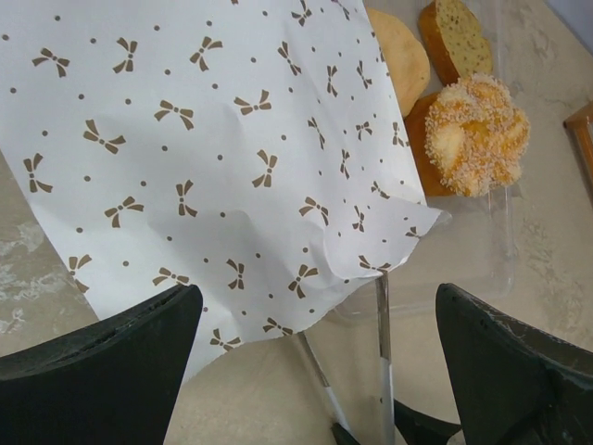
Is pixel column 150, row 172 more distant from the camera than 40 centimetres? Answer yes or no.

No.

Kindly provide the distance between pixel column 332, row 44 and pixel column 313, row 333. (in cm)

approx 25.3 centimetres

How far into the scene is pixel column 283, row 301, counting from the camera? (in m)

About 0.226 metres from the camera.

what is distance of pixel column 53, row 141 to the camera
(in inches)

Depth: 7.8 inches.

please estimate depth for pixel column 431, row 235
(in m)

About 0.432 metres.

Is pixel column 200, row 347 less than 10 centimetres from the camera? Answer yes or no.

No.

